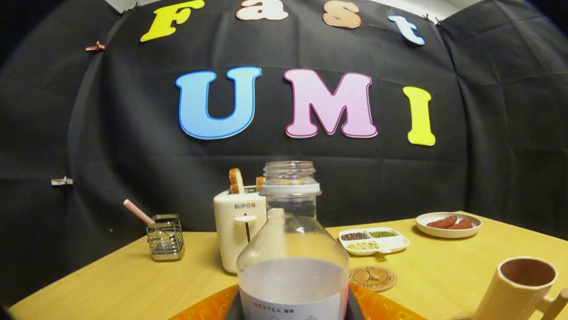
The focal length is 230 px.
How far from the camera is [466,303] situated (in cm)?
17.3

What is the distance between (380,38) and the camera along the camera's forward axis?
2.796 feet

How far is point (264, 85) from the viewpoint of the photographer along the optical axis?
74.8 centimetres

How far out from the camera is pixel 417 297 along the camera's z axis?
22.7 centimetres

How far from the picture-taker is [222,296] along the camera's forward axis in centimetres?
10.8

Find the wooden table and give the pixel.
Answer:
(120, 293)

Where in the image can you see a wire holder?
[166, 238]

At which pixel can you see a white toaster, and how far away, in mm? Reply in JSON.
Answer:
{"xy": [238, 228], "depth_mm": 348}

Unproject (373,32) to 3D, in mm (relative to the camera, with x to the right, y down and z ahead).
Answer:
(395, -714, 853)

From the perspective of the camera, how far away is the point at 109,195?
0.636 metres

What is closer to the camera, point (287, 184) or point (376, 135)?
point (287, 184)

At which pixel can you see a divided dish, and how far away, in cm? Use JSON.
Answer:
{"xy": [373, 241], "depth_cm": 45.1}

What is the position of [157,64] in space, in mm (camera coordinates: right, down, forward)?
(-489, -446, 711)

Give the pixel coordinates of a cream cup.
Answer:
(519,300)

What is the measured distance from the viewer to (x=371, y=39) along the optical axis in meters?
0.842

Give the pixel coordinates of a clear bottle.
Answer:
(293, 307)

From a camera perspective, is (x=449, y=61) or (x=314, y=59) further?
(x=449, y=61)

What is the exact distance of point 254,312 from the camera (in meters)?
0.089

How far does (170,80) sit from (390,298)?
926mm

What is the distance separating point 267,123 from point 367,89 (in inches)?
16.22

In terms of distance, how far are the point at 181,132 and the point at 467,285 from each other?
860 mm

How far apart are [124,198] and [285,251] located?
2.599 feet

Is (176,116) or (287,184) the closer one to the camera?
(287,184)
